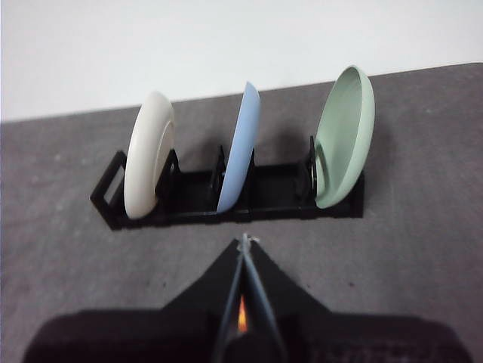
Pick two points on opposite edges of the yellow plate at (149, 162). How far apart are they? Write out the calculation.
True size: about 18.1 cm
Edge pixels: (134, 219), (162, 95)
Apparent size = sqrt((162 - 134)^2 + (219 - 95)^2) = 127 px
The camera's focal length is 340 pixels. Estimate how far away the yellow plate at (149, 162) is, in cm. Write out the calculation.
Depth = focal length * true size / apparent size = 340 * 18.1 / 127 = 48.5 cm
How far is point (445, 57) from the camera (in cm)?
73.2
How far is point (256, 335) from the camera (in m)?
0.097
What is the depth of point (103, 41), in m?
0.768
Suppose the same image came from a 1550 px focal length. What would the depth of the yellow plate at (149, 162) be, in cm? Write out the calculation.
Depth = focal length * true size / apparent size = 1550 * 18.1 / 127 = 220.9 cm
